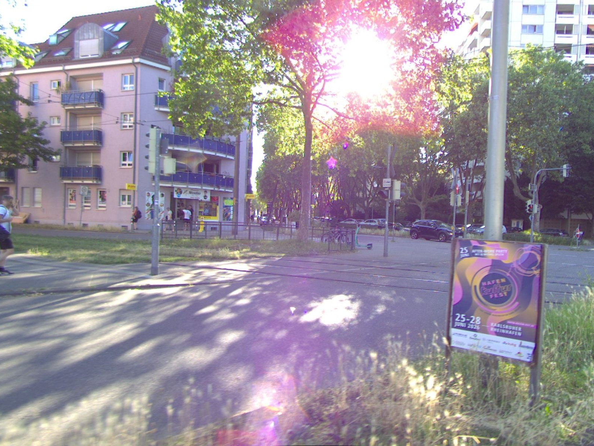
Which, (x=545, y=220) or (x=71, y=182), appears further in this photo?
(x=545, y=220)

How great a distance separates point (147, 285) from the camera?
7.63 metres

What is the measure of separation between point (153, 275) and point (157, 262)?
7.57 feet

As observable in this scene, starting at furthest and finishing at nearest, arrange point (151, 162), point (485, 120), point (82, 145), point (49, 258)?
1. point (82, 145)
2. point (49, 258)
3. point (151, 162)
4. point (485, 120)

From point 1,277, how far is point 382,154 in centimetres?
1398

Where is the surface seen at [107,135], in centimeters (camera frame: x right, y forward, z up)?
(-1430, 2878, 634)

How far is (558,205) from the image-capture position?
160 ft

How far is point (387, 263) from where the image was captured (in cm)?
1199

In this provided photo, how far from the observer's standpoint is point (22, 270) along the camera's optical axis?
8946 millimetres

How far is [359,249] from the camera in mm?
16115

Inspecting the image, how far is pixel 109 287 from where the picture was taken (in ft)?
24.1

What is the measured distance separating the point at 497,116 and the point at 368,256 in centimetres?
1129

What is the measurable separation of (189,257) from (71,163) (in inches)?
880

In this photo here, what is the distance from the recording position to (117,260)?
11.1m

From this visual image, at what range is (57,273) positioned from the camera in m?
8.43

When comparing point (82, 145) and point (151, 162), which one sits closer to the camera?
point (151, 162)

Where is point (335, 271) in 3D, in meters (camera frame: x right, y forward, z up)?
(1.04, 9.90, -1.27)

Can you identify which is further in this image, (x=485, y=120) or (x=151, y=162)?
(x=151, y=162)

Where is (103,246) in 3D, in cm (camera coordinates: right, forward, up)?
(-732, 1441, -86)

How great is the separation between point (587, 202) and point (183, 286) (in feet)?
174

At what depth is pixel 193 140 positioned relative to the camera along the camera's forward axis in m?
29.4

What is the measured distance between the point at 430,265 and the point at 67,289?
9712mm

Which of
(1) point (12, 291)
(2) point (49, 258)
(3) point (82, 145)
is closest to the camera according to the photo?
(1) point (12, 291)
